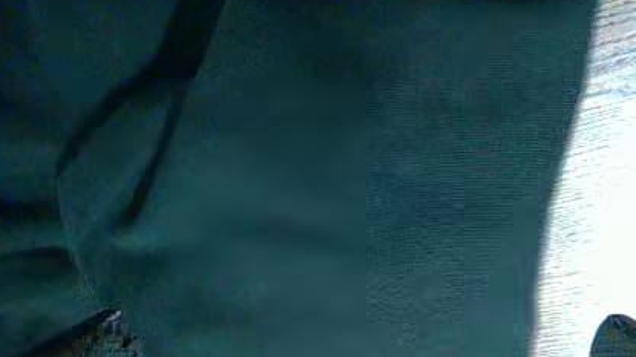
Distance of the dark cloth near column 238, row 158 from the gripper fingertips? No need to be exact. Tell me briefly. Answer: 13 cm, roughly.
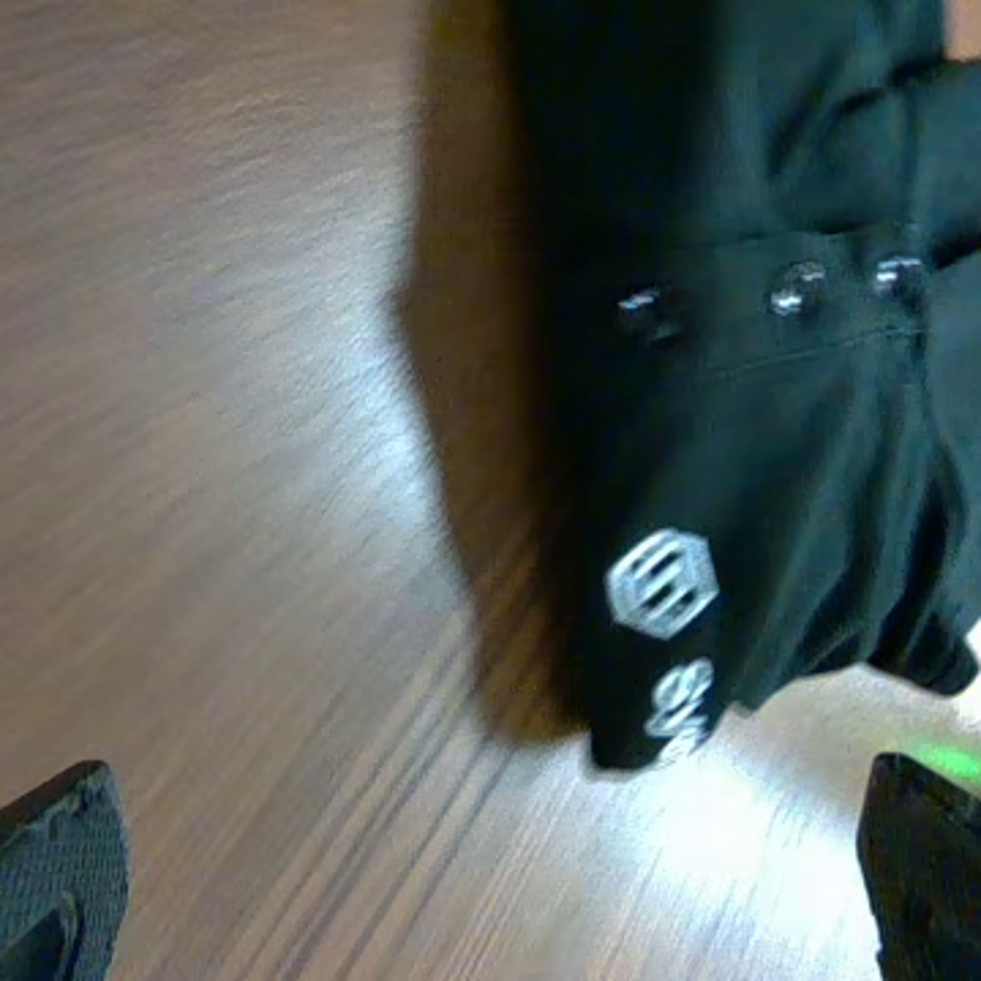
Distance of the black garment near column 802, row 243 from the gripper fingertips? No need to be exact. Tell me briefly. Answer: 15 cm, roughly.
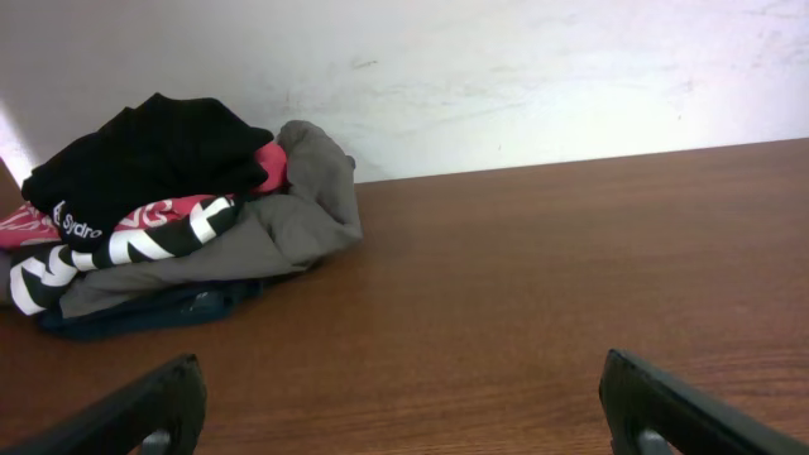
Distance of the grey garment near column 296, row 226 from the gripper fingertips? No need to be exact. Tell me briefly. Answer: 31 cm, roughly.
